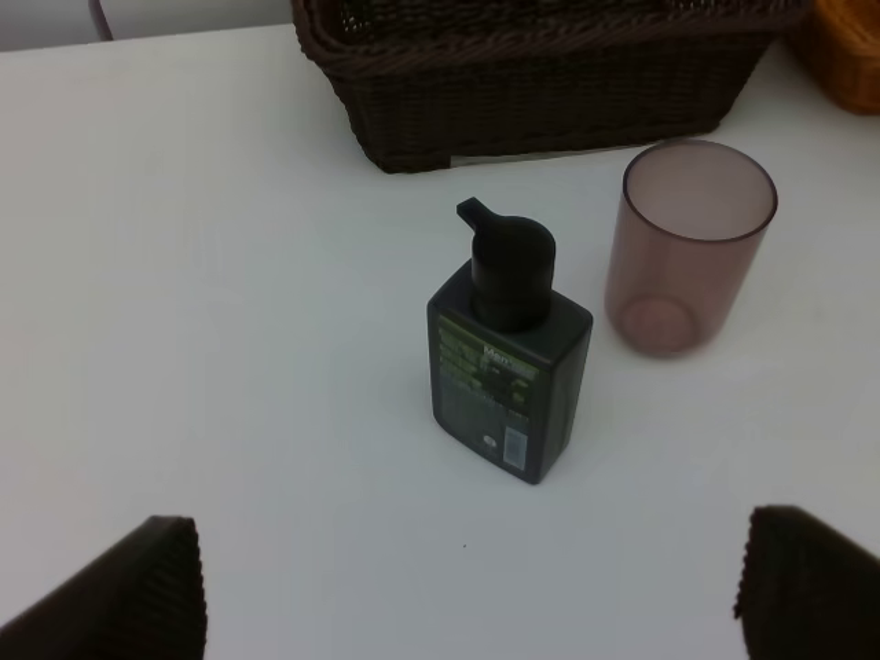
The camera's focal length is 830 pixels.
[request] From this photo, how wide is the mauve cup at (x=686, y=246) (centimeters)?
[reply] 6.6 centimeters wide.
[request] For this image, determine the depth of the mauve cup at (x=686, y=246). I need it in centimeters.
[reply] 36.3 centimeters, roughly.
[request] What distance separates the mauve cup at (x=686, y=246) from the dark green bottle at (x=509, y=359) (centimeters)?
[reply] It's about 9.9 centimeters.
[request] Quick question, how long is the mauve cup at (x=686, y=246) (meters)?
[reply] About 0.112 meters, I think.
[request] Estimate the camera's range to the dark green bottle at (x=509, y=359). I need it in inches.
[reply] It's roughly 12.9 inches from the lens.
